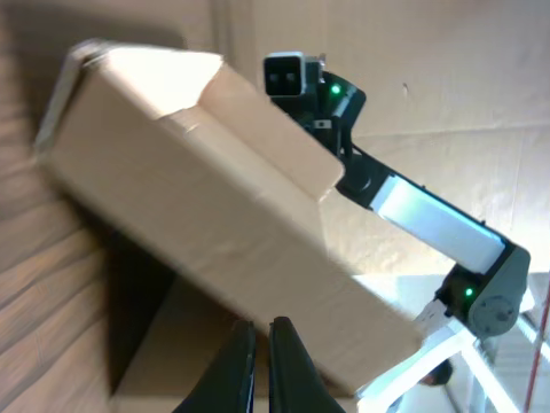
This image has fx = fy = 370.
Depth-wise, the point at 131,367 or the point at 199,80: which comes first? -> point at 131,367
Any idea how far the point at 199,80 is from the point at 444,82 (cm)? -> 84.3
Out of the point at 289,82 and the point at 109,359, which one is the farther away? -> point at 289,82
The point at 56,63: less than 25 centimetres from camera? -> Yes
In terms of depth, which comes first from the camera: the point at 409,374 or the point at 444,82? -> point at 409,374
